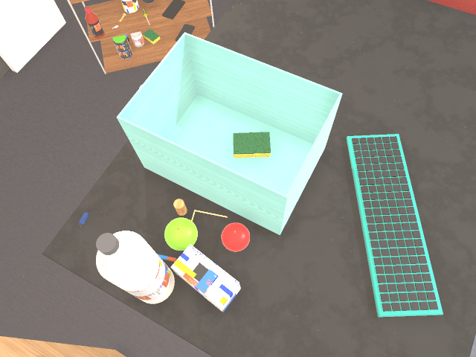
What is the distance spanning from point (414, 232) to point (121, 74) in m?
1.95

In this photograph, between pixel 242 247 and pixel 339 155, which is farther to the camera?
pixel 339 155

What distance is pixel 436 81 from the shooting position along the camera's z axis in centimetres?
106.2

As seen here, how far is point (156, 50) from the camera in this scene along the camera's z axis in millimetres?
2361

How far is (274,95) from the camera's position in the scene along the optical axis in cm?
89.9

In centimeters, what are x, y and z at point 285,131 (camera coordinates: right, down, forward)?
(12.2, -12.2, 100.4)

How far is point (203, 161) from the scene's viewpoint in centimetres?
74.5

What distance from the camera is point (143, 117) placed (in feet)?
2.84

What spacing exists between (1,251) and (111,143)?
738 millimetres

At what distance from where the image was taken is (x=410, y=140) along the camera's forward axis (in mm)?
984

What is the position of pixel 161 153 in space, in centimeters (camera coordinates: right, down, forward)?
(-16.5, -5.3, 83.1)

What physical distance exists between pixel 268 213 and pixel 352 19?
0.72 meters

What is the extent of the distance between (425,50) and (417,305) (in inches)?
28.36

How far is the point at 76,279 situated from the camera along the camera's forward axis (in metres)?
1.78

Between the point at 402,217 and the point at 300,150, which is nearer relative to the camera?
the point at 402,217

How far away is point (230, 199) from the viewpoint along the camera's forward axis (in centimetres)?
85.3

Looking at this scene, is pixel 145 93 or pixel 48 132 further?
pixel 48 132
